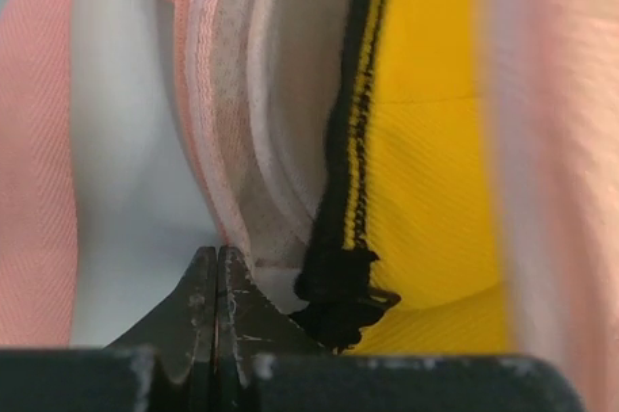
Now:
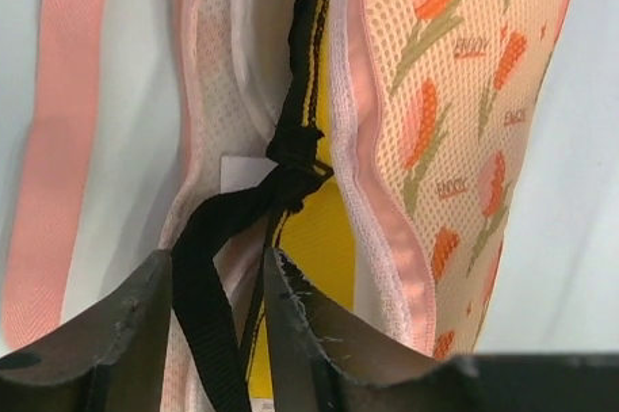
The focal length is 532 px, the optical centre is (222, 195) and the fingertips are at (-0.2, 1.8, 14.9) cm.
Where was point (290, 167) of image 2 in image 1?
[332, 303]
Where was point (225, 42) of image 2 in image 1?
[248, 132]
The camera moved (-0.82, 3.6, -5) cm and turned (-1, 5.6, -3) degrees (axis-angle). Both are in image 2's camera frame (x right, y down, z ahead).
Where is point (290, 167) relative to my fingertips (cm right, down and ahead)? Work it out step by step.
Match in image 1: (332, 303)
Lens distortion: small
Without the rotation = (332, 303) rotated by (1, -5.6, 3) degrees = (273, 296)
Disparity in y = 296 - 167 = 129 px
Pixels from centre = 296 - 195 = 101 px
Depth = (focal length * move down - pixels from centre * move ahead) / disparity = (532 * 3.6 - 101 * (-5)) / 129 = (1915.2 - (-505)) / 129 = 2420.2 / 129 = 18.8 cm
Right of the camera = (x - centre x) * depth / focal length = (290 - 222) * 18.8 / 532 = 2.4 cm
Down from the camera = (y - centre y) * depth / focal length = (167 - 195) * 18.8 / 532 = -1.0 cm
From the fingertips = (right, down, depth) - fingertips = (2.4, -1.0, 18.8) - (-0.2, 1.8, 14.9) = (2.6, -2.8, 3.9) cm
Between the fingers? no
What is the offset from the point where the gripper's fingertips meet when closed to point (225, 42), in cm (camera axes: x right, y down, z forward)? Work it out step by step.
Match in image 1: (248, 132)
Lens distortion: small
Without the rotation = (248, 132) rotated by (1, -5.6, 3) degrees = (199, 123)
Disparity in y = 123 - 42 = 81 px
Pixels from centre = 123 - 195 = -72 px
Depth = (focal length * move down - pixels from centre * move ahead) / disparity = (532 * 3.6 - (-72) * (-5)) / 81 = (1915.2 - 360) / 81 = 1555.2 / 81 = 19.2 cm
Right of the camera = (x - centre x) * depth / focal length = (225 - 222) * 19.2 / 532 = 0.1 cm
Down from the camera = (y - centre y) * depth / focal length = (42 - 195) * 19.2 / 532 = -5.5 cm
From the fingertips = (right, down, depth) - fingertips = (0.1, -5.5, 19.2) - (-0.2, 1.8, 14.9) = (0.3, -7.3, 4.3) cm
Between the fingers? no
